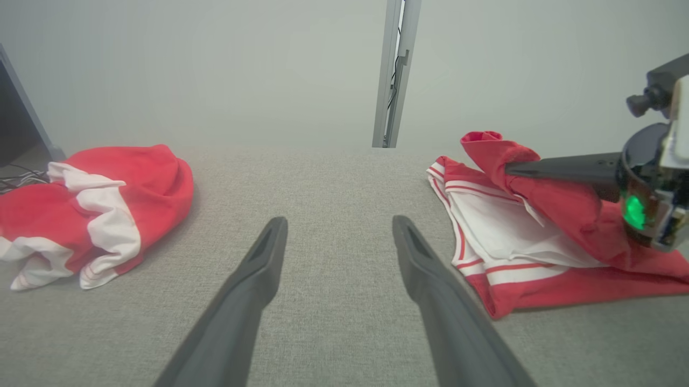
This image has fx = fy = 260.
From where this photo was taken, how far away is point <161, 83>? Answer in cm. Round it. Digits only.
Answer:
69
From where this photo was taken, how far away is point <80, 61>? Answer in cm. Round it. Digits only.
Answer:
64
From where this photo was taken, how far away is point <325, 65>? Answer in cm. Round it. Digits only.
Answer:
67
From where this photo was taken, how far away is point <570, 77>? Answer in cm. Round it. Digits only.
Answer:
68
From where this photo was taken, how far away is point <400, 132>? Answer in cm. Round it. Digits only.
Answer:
78
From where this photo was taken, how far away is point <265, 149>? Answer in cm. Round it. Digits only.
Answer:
46
